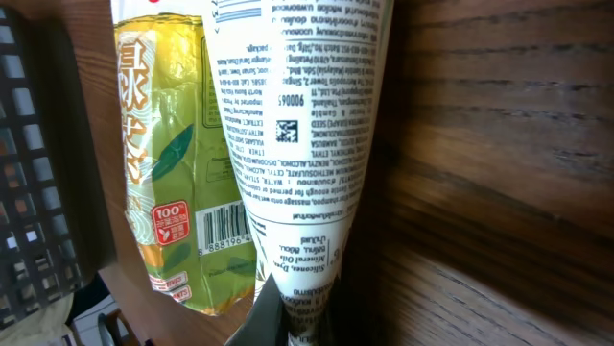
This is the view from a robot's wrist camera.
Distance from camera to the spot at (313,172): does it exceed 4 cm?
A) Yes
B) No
A
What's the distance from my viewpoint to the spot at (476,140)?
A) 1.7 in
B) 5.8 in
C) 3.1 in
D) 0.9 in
C
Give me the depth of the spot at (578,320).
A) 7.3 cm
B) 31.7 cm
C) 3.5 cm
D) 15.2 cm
A
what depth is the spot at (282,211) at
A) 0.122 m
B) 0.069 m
B
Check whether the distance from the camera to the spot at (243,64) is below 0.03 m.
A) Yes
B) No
B
